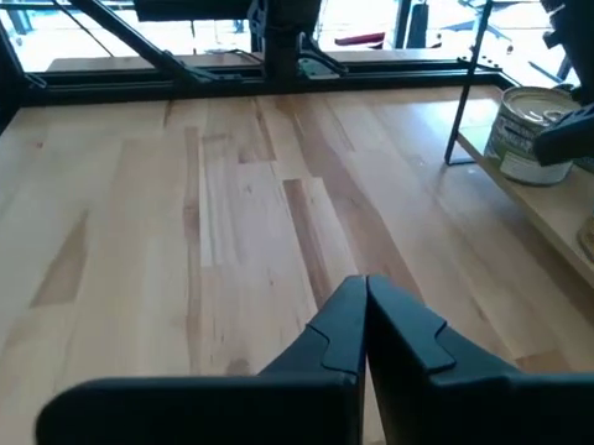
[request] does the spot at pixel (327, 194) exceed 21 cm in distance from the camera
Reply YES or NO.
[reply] YES
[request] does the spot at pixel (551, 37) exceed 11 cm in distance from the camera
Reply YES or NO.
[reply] YES
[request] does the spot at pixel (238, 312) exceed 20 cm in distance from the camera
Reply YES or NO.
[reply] YES
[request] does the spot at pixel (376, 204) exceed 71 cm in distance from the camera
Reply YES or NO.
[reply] NO
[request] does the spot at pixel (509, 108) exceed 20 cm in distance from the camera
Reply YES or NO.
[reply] YES
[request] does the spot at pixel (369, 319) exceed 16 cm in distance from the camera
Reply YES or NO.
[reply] NO
